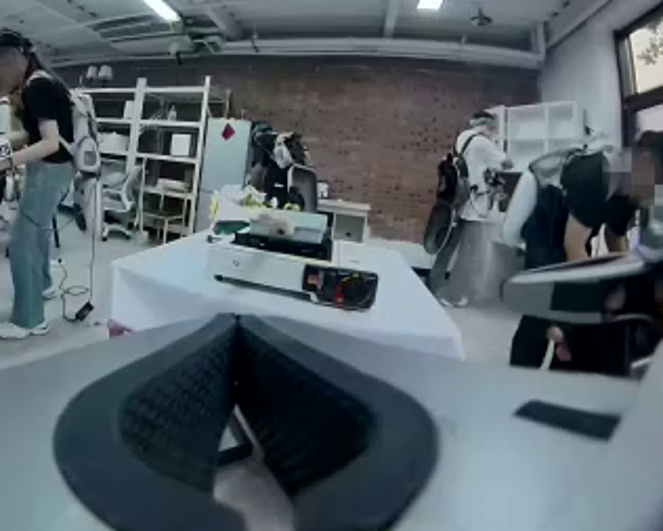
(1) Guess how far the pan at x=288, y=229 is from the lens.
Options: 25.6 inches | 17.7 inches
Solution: 25.6 inches
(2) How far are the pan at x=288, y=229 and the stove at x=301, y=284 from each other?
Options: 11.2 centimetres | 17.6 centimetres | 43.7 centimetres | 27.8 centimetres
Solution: 11.2 centimetres
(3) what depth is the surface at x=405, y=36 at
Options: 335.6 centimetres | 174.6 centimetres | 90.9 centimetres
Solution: 335.6 centimetres
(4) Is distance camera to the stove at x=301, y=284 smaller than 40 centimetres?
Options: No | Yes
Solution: No
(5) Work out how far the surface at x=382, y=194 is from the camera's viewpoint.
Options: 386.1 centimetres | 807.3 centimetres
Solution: 386.1 centimetres
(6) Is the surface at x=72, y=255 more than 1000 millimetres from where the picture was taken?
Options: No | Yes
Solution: Yes
